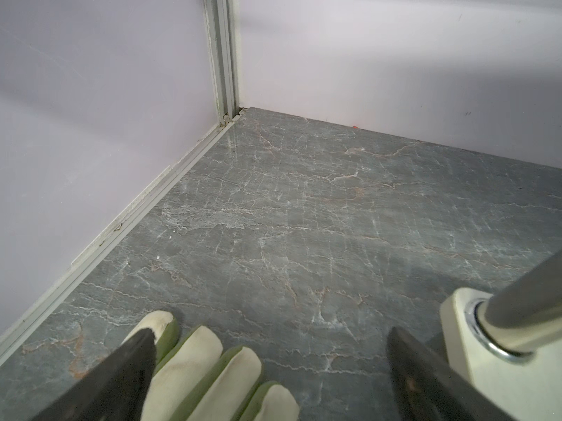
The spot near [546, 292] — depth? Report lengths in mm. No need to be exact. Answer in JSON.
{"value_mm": 104}
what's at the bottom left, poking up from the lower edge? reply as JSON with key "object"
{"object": "fingers of a cream and green glove"}
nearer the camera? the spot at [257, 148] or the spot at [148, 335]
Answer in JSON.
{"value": "spot at [148, 335]"}
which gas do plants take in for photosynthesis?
Carbon dioxide
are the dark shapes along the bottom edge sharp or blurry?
They're blurry and out of focus.
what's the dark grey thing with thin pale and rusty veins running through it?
It's a flat surface with a marble or stone look.
